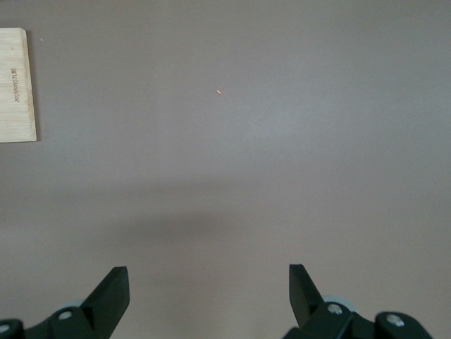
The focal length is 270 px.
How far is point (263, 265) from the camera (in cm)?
62.0
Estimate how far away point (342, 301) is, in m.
0.62
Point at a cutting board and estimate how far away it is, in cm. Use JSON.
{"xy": [17, 128], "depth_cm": 58.9}
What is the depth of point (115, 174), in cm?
61.0
